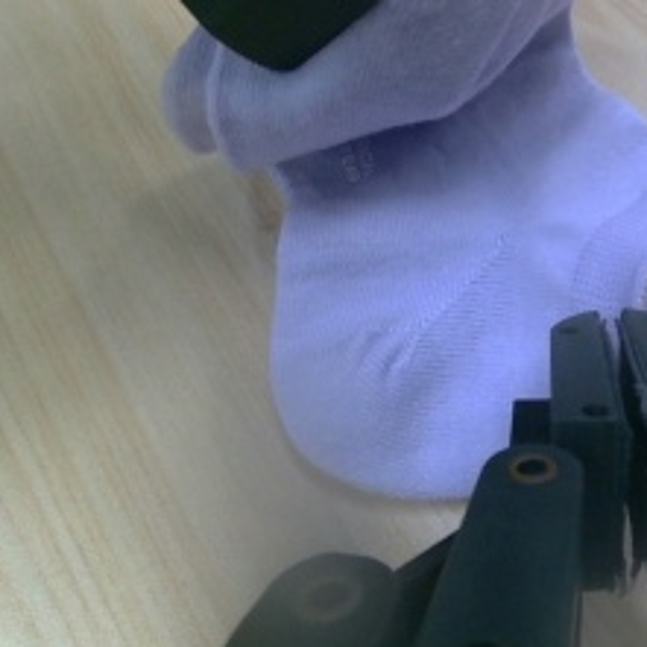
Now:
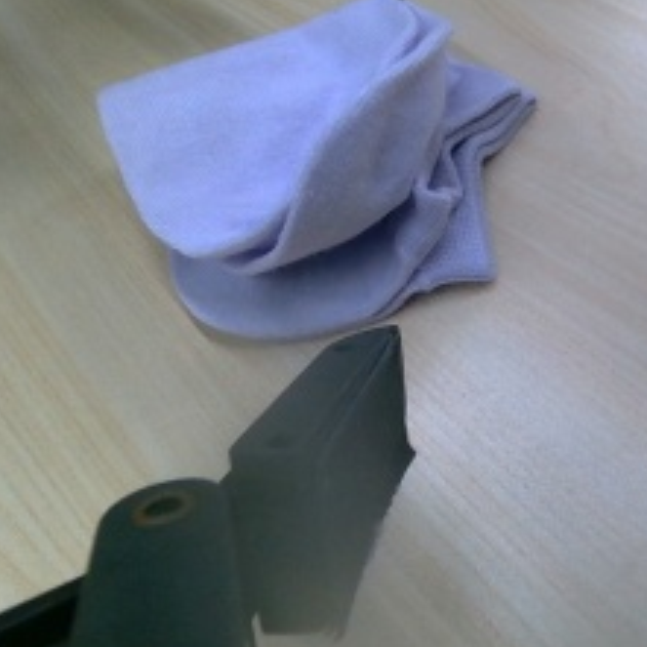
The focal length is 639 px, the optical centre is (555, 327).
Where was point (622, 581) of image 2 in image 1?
out of view
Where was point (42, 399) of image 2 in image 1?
[142, 559]
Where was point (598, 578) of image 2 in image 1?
out of view
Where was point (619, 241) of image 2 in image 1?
out of view
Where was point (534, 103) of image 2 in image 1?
out of view
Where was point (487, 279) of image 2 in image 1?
out of view
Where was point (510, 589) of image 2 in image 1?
out of view
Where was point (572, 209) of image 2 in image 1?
out of view
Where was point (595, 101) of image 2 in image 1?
out of view
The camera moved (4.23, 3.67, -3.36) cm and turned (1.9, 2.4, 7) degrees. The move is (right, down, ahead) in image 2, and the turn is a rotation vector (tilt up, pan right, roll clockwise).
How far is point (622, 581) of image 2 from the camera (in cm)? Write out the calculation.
Same point in image 1: out of view, so can't triangulate
Estimated depth ≈ 11.4 cm
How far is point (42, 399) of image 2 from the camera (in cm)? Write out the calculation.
Same point in image 1: (142, 559)
Lens distortion: small
With the camera's turn undone = (142, 559) rotated by (-1.9, -2.4, -7) degrees = (131, 643)
Parallax in y = 643 - 399 = 244 px
Pixels from centre = 643 - 327 = 316 px
Depth = (focal length · move down - pixels from centre · move ahead) / parallax = (639 · 3.67 - 316 · (-3.36)) / 244 = (2345.13 - (-1061.76)) / 244 = 3406.89 / 244 = 14.0 cm
